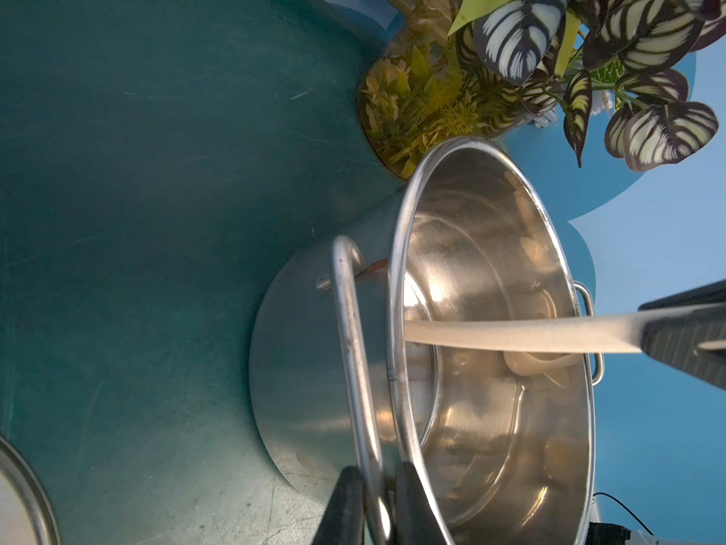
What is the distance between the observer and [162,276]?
8.41 inches

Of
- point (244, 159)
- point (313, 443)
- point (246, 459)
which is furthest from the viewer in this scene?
point (244, 159)

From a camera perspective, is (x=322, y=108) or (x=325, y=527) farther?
(x=322, y=108)

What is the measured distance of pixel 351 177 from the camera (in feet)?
1.121

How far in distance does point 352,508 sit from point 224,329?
0.618 ft

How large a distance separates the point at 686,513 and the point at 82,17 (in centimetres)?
105.3

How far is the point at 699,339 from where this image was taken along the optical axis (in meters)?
0.103

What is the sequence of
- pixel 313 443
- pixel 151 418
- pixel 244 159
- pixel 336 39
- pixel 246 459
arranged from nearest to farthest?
pixel 313 443, pixel 151 418, pixel 246 459, pixel 244 159, pixel 336 39

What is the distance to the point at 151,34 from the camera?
24.2cm

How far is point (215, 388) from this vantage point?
219mm

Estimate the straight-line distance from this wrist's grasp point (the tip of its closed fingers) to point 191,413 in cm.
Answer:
16.9

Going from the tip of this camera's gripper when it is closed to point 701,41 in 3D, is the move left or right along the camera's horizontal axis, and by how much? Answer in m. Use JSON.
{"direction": "right", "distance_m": 0.206}

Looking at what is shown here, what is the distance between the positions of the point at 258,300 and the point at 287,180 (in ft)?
0.357

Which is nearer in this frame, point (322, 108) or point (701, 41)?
point (701, 41)

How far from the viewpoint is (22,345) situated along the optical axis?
0.169 m

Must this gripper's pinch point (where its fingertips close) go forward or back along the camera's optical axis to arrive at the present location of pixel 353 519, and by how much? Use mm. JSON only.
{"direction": "back", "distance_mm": 25}

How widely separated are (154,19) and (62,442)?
0.271 meters

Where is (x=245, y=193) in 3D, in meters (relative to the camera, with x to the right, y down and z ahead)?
(-0.096, -0.060, 0.262)

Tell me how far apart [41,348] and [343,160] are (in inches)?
10.67

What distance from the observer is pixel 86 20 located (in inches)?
8.61

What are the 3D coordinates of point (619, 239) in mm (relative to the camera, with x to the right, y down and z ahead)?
(525, -63, 589)

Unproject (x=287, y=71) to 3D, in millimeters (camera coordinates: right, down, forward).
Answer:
(-72, -185, 314)

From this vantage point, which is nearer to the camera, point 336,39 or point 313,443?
point 313,443

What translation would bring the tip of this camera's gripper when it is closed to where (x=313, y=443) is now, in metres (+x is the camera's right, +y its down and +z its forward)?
(-0.034, 0.036, 0.078)

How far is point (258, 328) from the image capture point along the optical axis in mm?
224

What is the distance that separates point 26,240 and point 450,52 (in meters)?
0.341

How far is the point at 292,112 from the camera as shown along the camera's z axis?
0.308 meters
